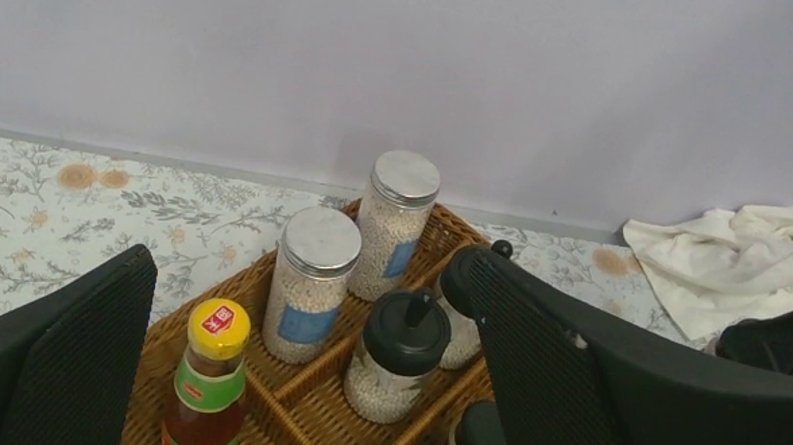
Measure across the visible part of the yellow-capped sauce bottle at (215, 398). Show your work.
Real span: about 4.1 cm
Edge pixels: (173, 387), (241, 405)
Span in the image = sqrt((241 - 173)^2 + (405 - 387)^2) = 70 px
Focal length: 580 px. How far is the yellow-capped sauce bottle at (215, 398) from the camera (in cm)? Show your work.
Depth = focal length * real span / span in the image = 580 * 4.1 / 70 = 34.0 cm
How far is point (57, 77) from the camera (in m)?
0.622
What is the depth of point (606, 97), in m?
0.593
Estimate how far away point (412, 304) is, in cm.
40.7
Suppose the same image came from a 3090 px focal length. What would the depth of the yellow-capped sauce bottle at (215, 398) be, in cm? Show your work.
Depth = focal length * real span / span in the image = 3090 * 4.1 / 70 = 181.0 cm
